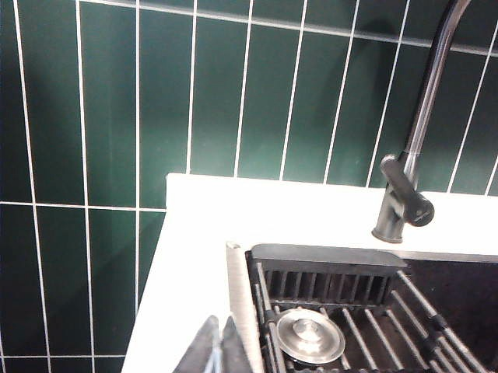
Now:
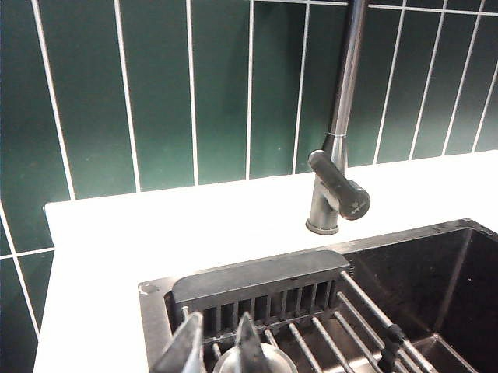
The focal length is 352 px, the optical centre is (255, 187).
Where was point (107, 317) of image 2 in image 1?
[201, 256]
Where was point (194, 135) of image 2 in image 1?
[287, 139]
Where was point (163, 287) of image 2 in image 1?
[245, 247]
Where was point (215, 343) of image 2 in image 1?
[276, 305]
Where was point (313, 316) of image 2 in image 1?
[366, 308]
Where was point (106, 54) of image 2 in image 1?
[235, 68]
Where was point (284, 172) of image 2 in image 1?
[358, 183]
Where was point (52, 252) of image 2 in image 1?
[164, 212]
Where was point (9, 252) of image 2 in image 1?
[134, 206]
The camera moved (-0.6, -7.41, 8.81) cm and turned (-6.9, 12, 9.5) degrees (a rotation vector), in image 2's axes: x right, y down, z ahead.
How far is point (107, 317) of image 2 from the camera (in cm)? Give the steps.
In image 1: (201, 256)
Lens distortion: small
Corrected for the turn = (201, 256) rotated by (6.9, -12, -9.5) degrees = (133, 230)
Parallax in y = 230 - 317 = -87 px
Pixels from centre = 230 - 187 = 43 px
Depth = (focal length · move down - pixels from centre · move ahead) / parallax = (352 · (-7.41) - 43 · 8.81) / (-87) = (-2608.32 - 378.83) / (-87) = -2987.15 / (-87) = 34.3 cm
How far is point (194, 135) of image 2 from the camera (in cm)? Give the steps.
In image 1: (287, 139)
Lens distortion: small
Corrected for the turn = (287, 139) rotated by (6.9, -12, -9.5) degrees = (201, 96)
Parallax in y = 96 - 135 = -39 px
Pixels from centre = 96 - 187 = -91 px
Depth = (focal length · move down - pixels from centre · move ahead) / parallax = (352 · (-7.41) - (-91) · 8.81) / (-39) = (-2608.32 - (-801.71)) / (-39) = -1806.61 / (-39) = 46.3 cm
